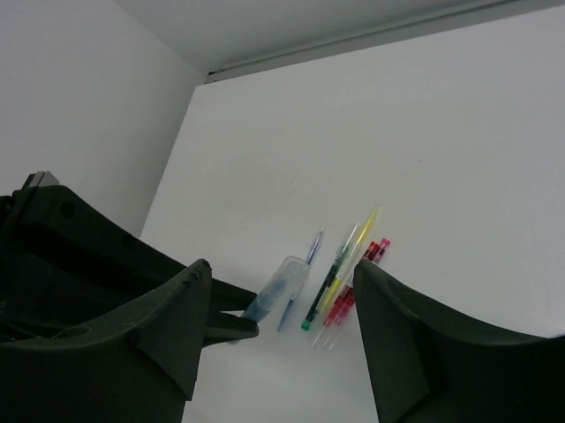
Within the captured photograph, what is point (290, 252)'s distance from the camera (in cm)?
46.5

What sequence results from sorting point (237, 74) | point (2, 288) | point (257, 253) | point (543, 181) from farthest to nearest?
point (237, 74) > point (257, 253) > point (543, 181) > point (2, 288)

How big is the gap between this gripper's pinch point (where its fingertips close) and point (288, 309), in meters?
0.30

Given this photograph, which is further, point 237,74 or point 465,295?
point 237,74

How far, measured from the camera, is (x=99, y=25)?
2.245 ft

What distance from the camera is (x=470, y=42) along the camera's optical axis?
415 millimetres

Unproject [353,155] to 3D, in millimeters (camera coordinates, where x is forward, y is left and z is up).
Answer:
(459, -88, 78)

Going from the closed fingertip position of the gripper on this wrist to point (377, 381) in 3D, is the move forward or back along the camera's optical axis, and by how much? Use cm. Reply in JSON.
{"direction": "back", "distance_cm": 3.6}

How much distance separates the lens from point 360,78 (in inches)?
19.62

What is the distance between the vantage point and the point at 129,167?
0.76 meters

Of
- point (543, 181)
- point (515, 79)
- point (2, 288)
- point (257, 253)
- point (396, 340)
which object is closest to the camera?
point (396, 340)

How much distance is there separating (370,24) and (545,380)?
61.6cm

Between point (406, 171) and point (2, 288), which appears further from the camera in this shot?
point (406, 171)

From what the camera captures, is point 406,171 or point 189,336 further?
point 406,171

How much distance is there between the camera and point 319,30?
1.993 feet

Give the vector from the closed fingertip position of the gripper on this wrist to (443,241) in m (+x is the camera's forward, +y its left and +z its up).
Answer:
(0.208, -0.164, -0.005)

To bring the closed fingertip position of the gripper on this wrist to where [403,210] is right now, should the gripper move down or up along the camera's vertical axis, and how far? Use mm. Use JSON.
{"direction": "up", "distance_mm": 28}

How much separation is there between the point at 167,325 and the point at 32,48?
0.74m

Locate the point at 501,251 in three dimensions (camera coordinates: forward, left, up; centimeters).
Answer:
(32.3, -20.2, -3.5)

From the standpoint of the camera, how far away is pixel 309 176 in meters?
0.49

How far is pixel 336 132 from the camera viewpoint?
489 millimetres

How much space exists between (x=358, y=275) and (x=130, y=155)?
737 millimetres

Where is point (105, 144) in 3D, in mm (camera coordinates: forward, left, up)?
(716, 376, 144)

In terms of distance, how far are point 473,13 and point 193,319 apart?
51.1cm

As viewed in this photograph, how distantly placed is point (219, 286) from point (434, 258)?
0.833 feet

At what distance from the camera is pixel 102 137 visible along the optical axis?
0.71 meters

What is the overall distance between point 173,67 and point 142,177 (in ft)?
0.89
